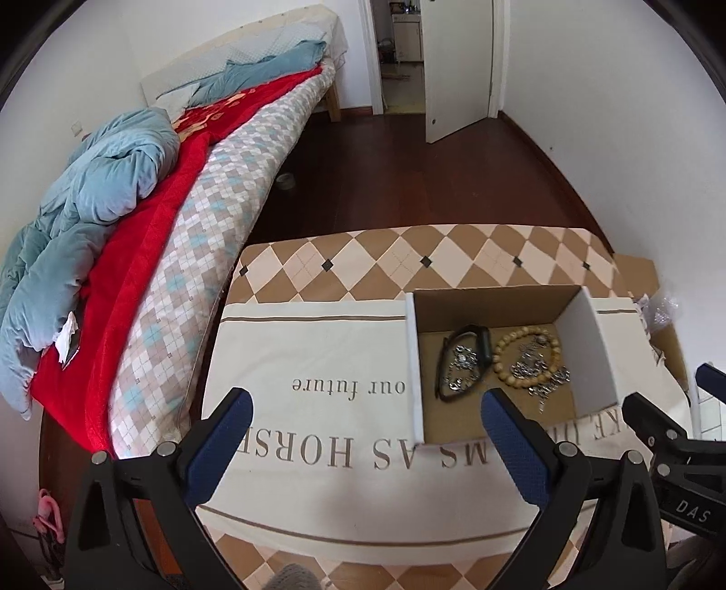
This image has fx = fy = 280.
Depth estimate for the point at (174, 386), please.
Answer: Around 30.3 cm.
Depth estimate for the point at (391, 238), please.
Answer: Around 35.7 cm.
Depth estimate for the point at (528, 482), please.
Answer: Around 6.3 cm.
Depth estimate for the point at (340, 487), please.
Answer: Around 21.3 cm.
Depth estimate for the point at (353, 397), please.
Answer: Around 25.7 cm.
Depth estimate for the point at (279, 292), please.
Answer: Around 33.4 cm.
